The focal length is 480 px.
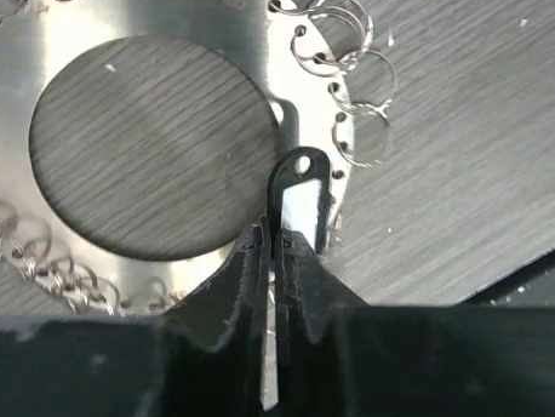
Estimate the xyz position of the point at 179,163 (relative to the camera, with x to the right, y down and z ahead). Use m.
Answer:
(-0.035, -0.017, 0.172)

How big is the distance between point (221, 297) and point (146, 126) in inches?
3.71

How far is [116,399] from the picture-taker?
3.2 cm

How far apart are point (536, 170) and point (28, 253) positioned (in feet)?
0.669

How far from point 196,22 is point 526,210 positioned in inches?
6.18

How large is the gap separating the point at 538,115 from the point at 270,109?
0.348ft

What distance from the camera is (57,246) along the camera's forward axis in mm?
180

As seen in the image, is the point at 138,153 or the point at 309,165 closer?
the point at 309,165

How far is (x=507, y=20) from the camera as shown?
0.162 metres

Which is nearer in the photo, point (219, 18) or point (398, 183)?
point (219, 18)

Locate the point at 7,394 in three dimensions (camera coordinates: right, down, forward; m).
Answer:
(-0.017, 0.012, 0.031)

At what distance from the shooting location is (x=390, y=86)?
0.168 m

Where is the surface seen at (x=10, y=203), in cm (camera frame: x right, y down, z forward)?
(-9.5, -0.2, 16.9)

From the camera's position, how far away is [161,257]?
0.190 meters

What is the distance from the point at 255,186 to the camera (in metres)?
0.180

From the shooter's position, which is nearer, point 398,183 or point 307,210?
point 307,210

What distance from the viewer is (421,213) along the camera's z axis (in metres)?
0.197

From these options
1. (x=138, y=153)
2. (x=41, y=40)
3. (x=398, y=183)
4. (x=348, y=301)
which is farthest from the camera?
(x=398, y=183)

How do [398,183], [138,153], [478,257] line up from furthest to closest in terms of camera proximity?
[478,257]
[398,183]
[138,153]

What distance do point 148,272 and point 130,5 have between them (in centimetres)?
10.0

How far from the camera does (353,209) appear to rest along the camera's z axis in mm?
192

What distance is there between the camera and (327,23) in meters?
0.155

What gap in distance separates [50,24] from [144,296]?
0.107 m
